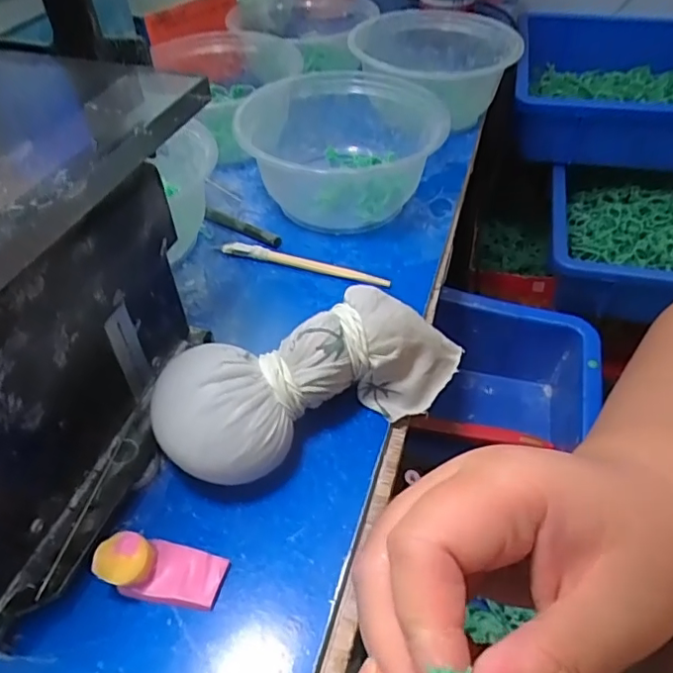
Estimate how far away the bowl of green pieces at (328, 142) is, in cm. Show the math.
Opposite edges: (232, 125), (451, 125)
True span parallel to the image plane: about 15.3 cm
Span in pixels = 451 - 232 = 219 px
Focal length: about 550 px
Depth = focal length * true span / span in pixels = 550 * 15.3 / 219 = 38.4 cm
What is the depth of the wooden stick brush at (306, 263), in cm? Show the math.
Opposite edges: (222, 245), (390, 281)
True span parallel to the image plane: about 10.6 cm
Span in pixels = sqrt((390 - 222)^2 + (281 - 245)^2) = 172 px
Depth = focal length * true span / span in pixels = 550 * 10.6 / 172 = 33.9 cm
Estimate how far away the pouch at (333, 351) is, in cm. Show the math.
Opposite edges: (159, 445), (441, 333)
True span parallel to the image plane: about 14.1 cm
Span in pixels = sqrt((441 - 159)^2 + (445 - 333)^2) = 303 px
Depth = focal length * true span / span in pixels = 550 * 14.1 / 303 = 25.6 cm
